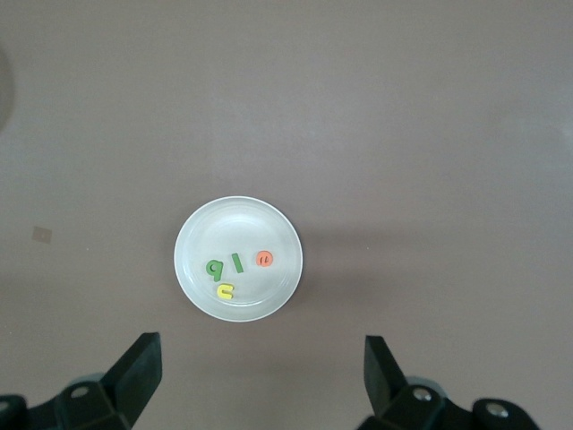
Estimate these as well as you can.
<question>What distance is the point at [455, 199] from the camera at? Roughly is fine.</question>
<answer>~543mm</answer>
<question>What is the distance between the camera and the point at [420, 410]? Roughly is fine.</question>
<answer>~97mm</answer>
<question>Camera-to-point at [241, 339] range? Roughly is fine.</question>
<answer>~574mm</answer>
